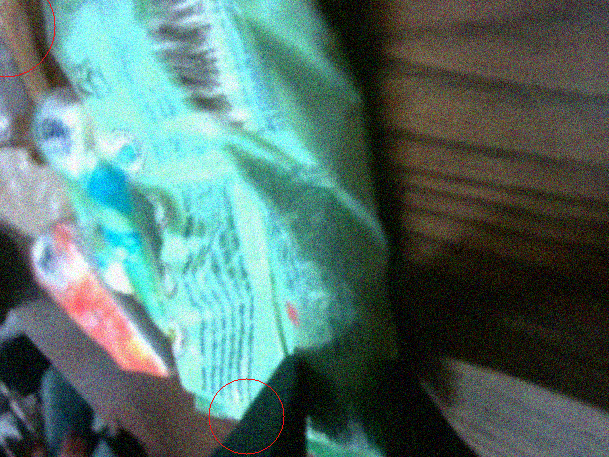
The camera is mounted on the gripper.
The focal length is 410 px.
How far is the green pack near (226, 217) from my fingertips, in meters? 0.047 meters.
